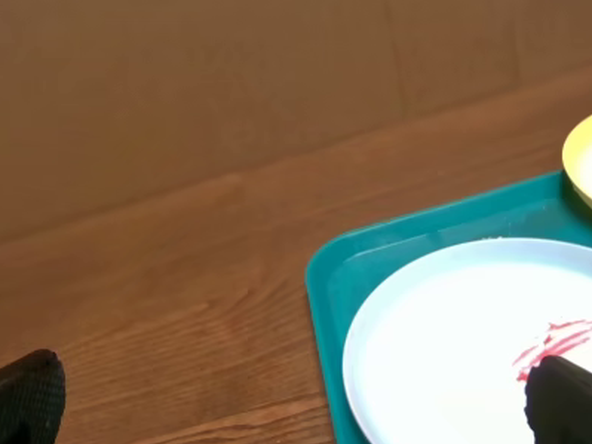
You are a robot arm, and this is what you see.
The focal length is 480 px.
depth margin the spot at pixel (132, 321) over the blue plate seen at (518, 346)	13.7 centimetres
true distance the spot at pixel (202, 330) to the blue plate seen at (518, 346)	22.5 centimetres
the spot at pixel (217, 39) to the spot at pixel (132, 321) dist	33.3 centimetres
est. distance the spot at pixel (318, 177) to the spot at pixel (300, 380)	28.0 centimetres
